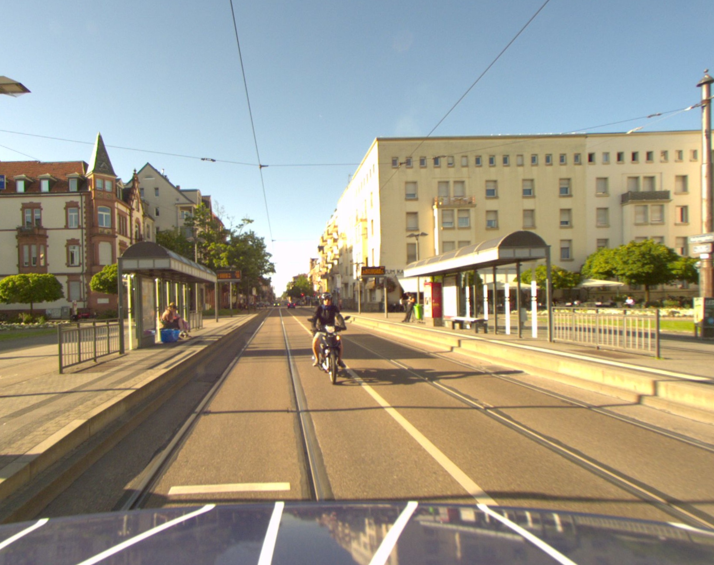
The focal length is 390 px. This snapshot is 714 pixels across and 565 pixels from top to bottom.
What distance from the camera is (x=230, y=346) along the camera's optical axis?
45.1 feet

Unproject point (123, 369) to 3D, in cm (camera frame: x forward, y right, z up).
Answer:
(749, -499, -185)

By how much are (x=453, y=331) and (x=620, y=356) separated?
6832mm

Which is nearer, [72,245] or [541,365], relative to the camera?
[541,365]

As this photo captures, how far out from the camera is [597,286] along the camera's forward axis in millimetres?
39177

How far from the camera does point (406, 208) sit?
144 feet

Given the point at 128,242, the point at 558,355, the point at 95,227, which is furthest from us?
the point at 128,242

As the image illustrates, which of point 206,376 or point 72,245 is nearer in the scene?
point 206,376

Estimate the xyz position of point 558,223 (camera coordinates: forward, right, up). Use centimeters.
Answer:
(4710, 2041, 603)

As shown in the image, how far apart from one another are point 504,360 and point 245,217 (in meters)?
38.1

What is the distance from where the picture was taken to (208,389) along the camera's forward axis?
7.20 m

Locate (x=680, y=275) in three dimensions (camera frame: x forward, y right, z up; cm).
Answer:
(4165, 2795, 42)

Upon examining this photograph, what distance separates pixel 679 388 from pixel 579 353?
3787 millimetres

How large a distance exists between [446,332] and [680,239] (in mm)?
46180

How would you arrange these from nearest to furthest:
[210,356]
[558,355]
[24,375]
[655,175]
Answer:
[24,375]
[558,355]
[210,356]
[655,175]

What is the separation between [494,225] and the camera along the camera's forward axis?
46478 millimetres

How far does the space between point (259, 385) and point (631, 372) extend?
21.9ft

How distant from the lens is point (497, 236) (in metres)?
45.8

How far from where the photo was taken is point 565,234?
4723 centimetres

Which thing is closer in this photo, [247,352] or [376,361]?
[376,361]

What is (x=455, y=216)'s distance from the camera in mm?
44165

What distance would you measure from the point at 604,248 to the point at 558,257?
3.85 meters

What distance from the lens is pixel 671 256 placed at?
132 ft
